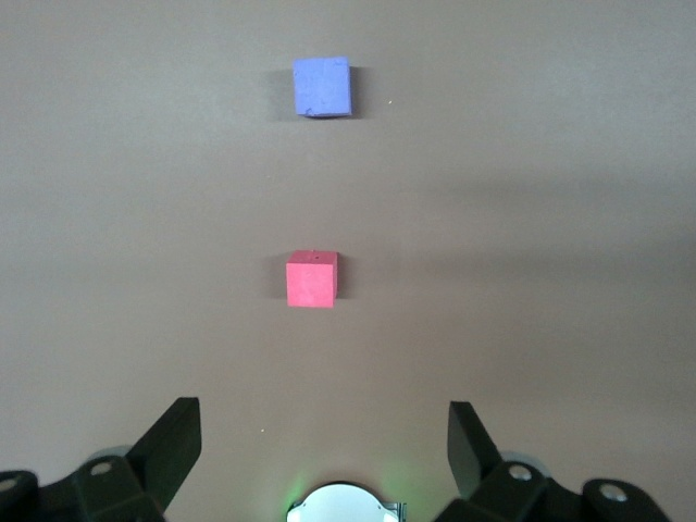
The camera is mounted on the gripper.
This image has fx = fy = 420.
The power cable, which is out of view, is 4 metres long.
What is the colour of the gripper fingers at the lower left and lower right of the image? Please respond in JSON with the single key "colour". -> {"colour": "black"}
Hey, how wide's the item at pixel <322, 85> (inches)? -> about 2.5 in
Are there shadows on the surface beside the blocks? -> Yes, shadows are visible on the surface beside the blocks.
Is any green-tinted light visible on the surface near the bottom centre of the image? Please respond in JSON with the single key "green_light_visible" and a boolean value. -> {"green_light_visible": true}
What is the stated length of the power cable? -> 4 metres
